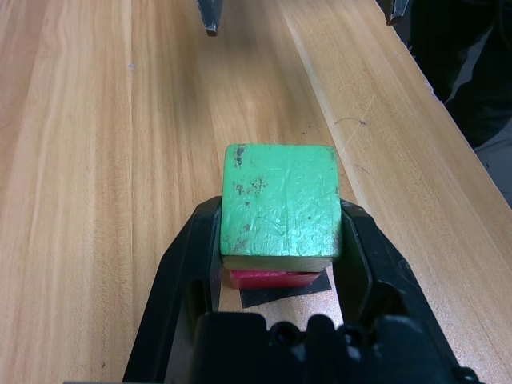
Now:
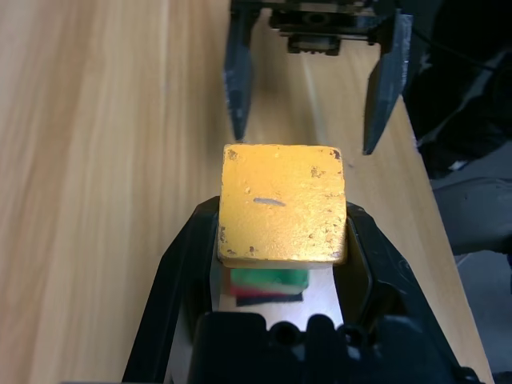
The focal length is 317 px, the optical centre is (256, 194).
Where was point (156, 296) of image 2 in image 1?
on the gripper
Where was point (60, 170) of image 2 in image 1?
[5, 166]
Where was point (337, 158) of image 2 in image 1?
moved
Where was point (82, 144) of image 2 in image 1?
[32, 135]
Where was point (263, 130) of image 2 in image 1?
[251, 95]
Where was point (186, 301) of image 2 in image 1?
on the gripper
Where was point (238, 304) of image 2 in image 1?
[244, 303]
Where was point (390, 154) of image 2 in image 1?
[405, 105]
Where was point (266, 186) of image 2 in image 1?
moved
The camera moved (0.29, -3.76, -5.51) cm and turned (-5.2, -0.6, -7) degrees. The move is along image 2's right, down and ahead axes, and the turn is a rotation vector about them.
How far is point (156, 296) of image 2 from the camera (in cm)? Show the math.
Same point in image 1: it moves with the camera, so can't triangulate
Estimated depth ≈ 7.4 cm
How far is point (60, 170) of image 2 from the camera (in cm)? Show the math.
Same point in image 1: (5, 166)
Lens distortion: small
Corrected for the turn = (5, 166) rotated by (5.2, 0.6, 7) degrees = (13, 106)
Parallax in y = 106 − 170 = -64 px
Pixels from centre = 106 − 194 = -88 px
Depth = (focal length × move down − pixels from centre × move ahead) / parallax = (317 × (-3.76) − (-88) × (-5.51)) / (-64) = (-1191.92 − 484.88) / (-64) = -1676.8 / (-64) = 26.2 cm
